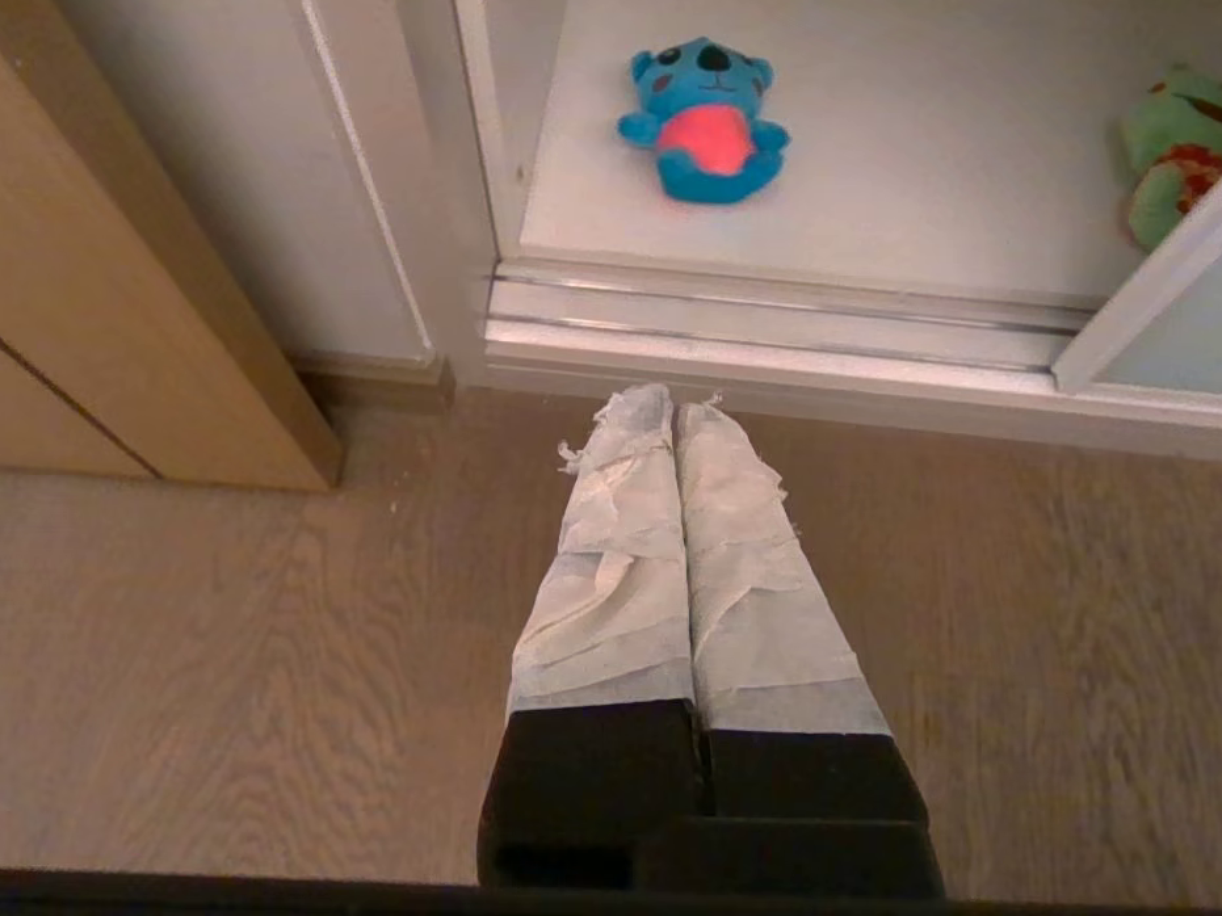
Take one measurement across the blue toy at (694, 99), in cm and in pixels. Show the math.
Physical size ≈ 15.0 cm
Edge pixels: (681, 44), (720, 203)
Apparent size = √((720 − 681)² + (203 − 44)²) = 164 px
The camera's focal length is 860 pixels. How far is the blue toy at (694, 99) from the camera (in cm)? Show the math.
Depth = focal length × physical size / apparent size = 860 × 15.0 / 164 = 78.7 cm
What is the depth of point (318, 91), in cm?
49.9
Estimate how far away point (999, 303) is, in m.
0.739
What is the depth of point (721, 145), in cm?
76.8
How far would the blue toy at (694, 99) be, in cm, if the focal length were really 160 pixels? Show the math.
Depth = focal length × physical size / apparent size = 160 × 15.0 / 164 = 14.6 cm
